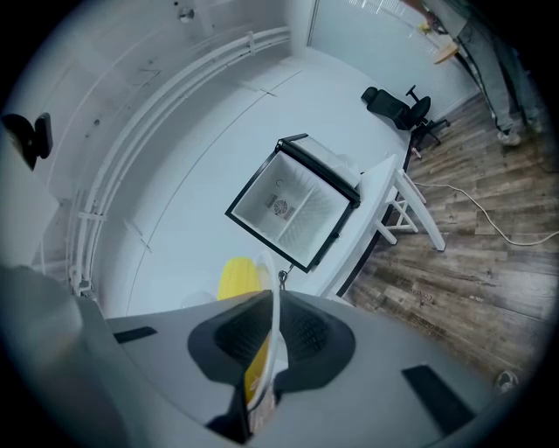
Q: distance between the spot at <196, 185> and the spot at <177, 128>? Answer in m. Roughly is fine.
Answer: 1.0 m
Is the spot at <302, 136> more distant from the camera than 0.34 m?
Answer: Yes
In terms of depth, which comes first from the camera: the spot at <324, 277> or the spot at <177, 128>?
Answer: The spot at <324, 277>
What's the depth to the spot at <333, 127>? Answer in m. Roughly is fine.
Answer: 1.4 m
